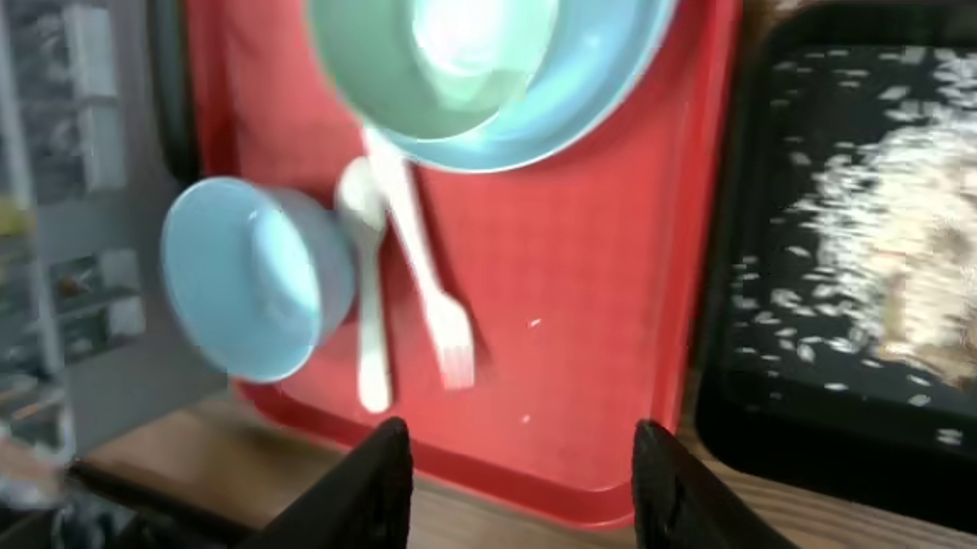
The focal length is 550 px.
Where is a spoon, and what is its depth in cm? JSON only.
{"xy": [358, 199], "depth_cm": 31.5}
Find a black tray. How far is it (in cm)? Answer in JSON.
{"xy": [843, 444], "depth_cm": 24.4}
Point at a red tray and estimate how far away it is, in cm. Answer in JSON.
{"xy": [569, 234], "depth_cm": 27.5}
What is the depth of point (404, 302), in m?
0.32
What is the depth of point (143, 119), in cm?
31.9
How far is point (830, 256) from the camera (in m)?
0.23
